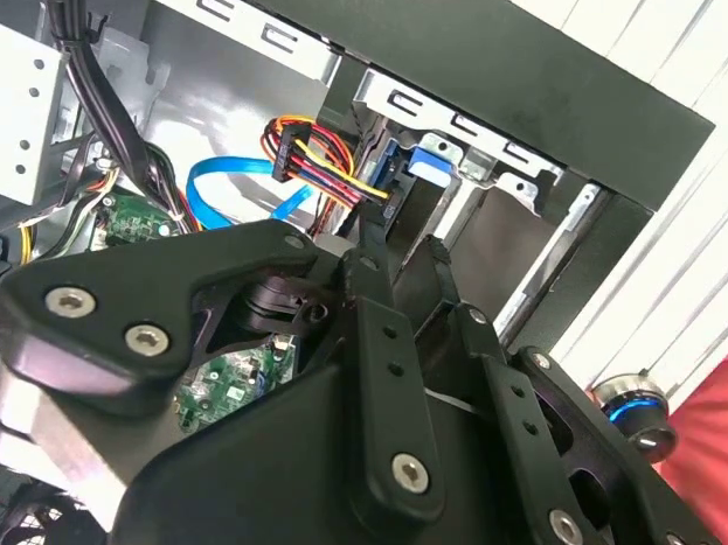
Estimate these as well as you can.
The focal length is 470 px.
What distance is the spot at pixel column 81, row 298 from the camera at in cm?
6.8 cm

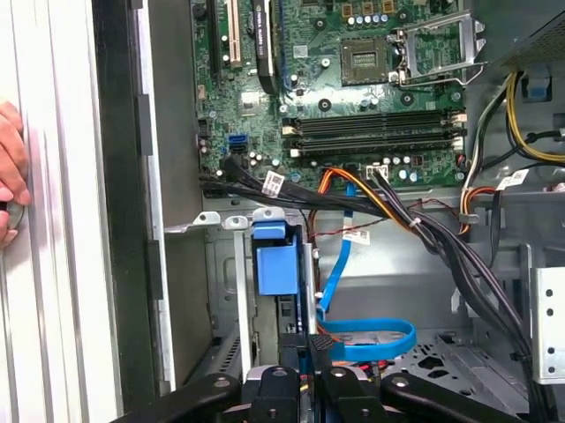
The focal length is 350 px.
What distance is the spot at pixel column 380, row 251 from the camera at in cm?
34.6 cm

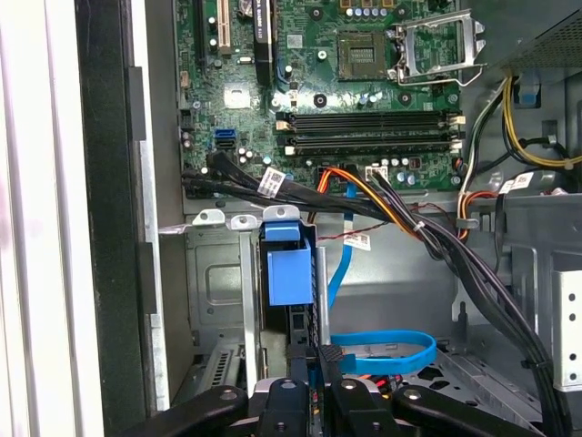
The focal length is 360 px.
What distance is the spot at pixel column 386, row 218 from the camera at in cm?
27.2 cm

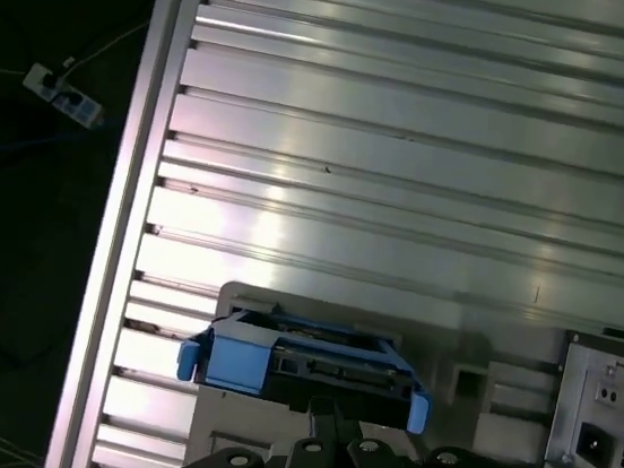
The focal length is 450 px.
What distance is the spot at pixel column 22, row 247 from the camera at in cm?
120.3 cm

